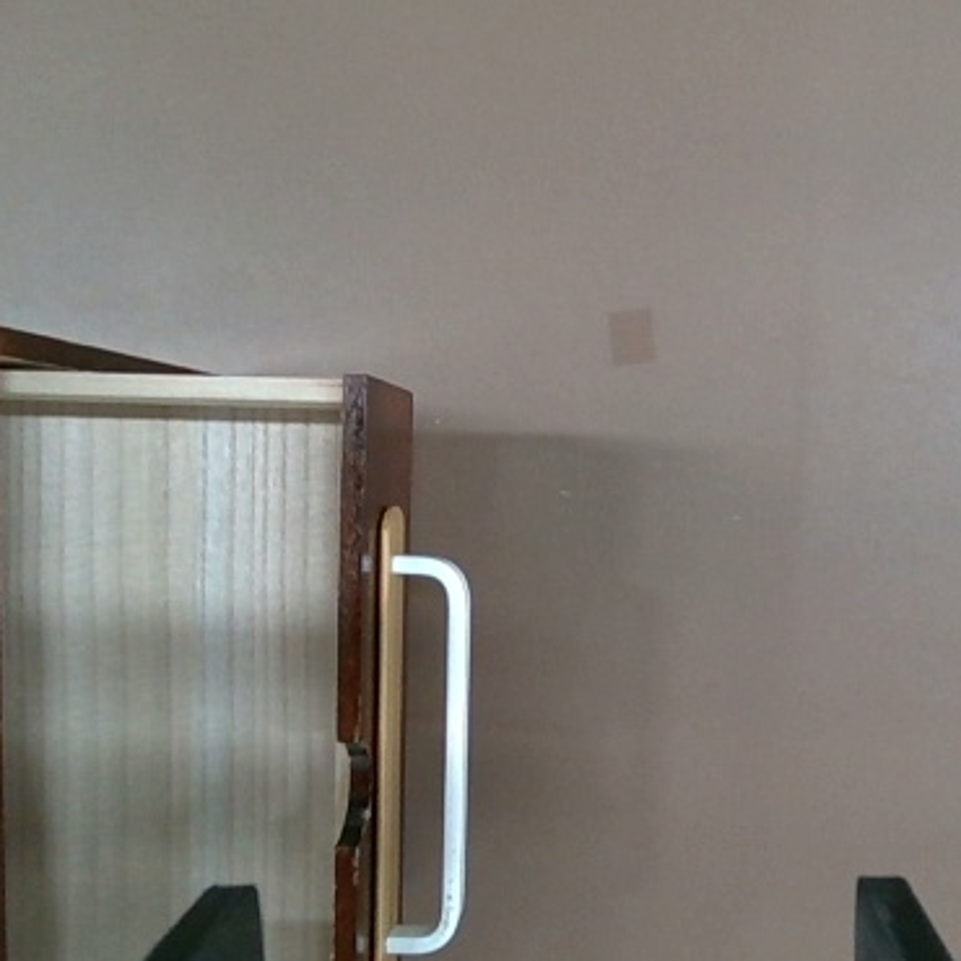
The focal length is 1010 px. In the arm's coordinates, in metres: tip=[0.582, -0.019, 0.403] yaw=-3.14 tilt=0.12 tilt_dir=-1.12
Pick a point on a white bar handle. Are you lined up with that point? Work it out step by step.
White bar handle: at (455, 744)
Where the gripper would land: (638, 578)
Gap right in the picture ≈ -0.071 m
Gap up in the picture ≈ -0.052 m
Picture right, in the arm's axes = (cos(yaw), sin(yaw)) = (cos(-3.14), sin(-3.14)) = (-1.000, -0.002)
Picture up, in the arm's axes = (-sin(yaw), cos(yaw)) = (0.002, -1.000)
Move = gap right × picture right + gap up × picture up = -0.071 × (-1.000, -0.002) + (-0.052) × (0.002, -1.000) = (0.071, 0.052) m
New position = tip + move = (0.582, -0.019) + (0.071, 0.052) = (0.653, 0.033) m
Distance to move = √(0.071² + 0.052²) = 0.088 m
Lined up (within 0.02 m)? 0.088 ≥ 0.02, so no
